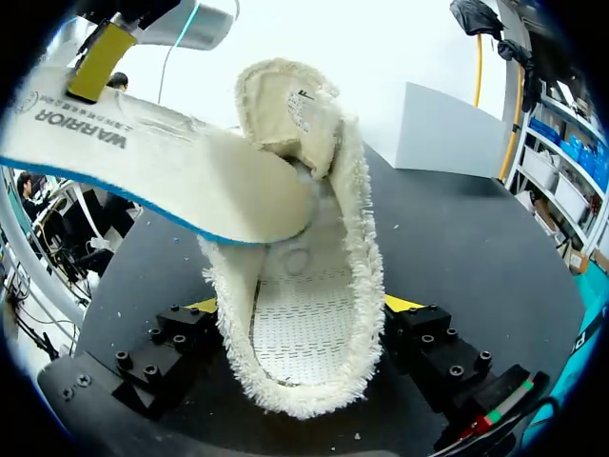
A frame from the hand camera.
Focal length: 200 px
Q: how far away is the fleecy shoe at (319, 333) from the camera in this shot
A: 3.7 inches.
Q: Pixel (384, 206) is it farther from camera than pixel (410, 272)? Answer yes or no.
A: Yes.
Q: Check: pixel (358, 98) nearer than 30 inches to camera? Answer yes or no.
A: Yes.
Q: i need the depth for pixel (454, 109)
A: 8.5 inches.
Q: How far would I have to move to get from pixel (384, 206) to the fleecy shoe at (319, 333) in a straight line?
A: 6.3 inches.
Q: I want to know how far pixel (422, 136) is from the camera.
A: 9.9 inches.
